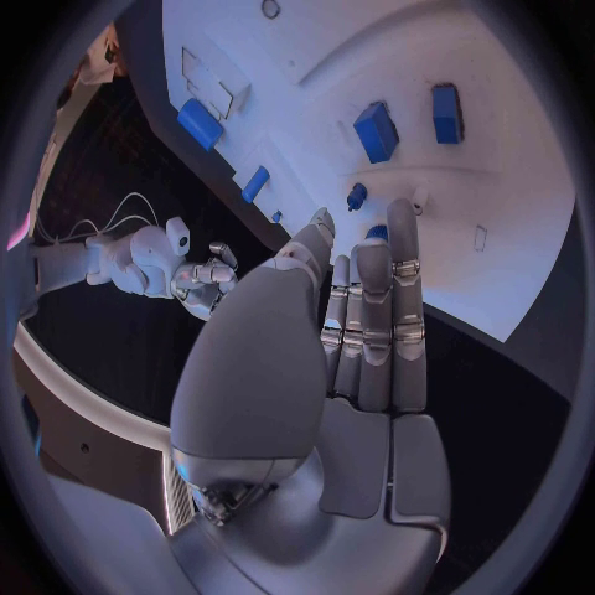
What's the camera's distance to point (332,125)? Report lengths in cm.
About 8.9 cm

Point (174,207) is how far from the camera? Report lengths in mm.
About 520 mm

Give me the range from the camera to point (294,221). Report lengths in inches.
About 10.2 in

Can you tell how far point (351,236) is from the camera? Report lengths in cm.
About 19.9 cm

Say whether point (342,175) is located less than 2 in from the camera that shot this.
No

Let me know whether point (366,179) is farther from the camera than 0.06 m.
Yes

